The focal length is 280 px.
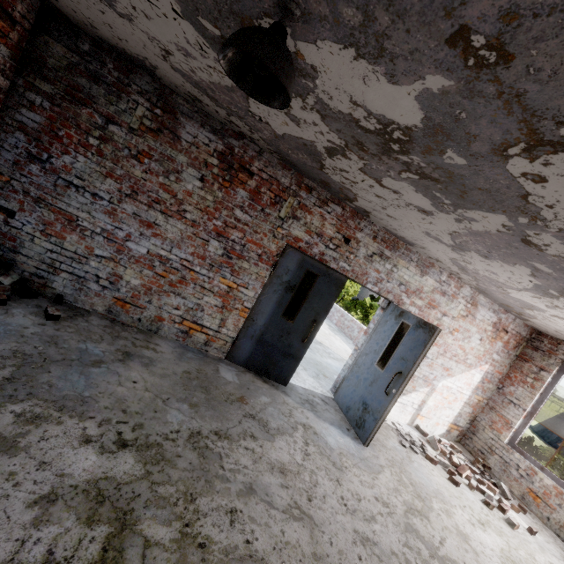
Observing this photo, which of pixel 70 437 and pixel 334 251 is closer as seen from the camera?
pixel 70 437

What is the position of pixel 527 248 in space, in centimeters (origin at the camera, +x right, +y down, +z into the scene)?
(230, -32, 265)

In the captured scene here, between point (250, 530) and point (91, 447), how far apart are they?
4.74 ft

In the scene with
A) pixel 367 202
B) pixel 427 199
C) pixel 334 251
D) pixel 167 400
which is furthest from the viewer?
pixel 334 251

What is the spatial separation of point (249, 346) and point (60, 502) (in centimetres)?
307

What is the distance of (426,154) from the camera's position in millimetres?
2051

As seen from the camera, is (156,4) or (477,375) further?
(477,375)

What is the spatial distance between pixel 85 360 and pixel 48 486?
145 centimetres

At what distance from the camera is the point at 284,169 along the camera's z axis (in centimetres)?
420

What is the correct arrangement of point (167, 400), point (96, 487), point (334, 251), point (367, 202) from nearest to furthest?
point (96, 487)
point (167, 400)
point (367, 202)
point (334, 251)

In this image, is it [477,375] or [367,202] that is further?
[477,375]

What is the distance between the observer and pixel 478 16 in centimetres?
103

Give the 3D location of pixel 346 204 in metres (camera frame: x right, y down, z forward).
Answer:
(1.05, -1.25, 4.58)

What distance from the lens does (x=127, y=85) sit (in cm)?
350

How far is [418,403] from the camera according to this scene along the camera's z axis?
612 centimetres

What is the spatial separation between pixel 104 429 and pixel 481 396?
298 inches

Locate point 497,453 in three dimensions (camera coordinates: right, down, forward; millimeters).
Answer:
(4650, 3699, 6086)

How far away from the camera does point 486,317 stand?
5.96m

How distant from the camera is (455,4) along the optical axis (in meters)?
1.04

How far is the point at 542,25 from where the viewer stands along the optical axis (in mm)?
958

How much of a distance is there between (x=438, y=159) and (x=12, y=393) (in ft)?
12.5

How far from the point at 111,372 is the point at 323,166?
3.41 m

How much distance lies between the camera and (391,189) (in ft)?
9.81
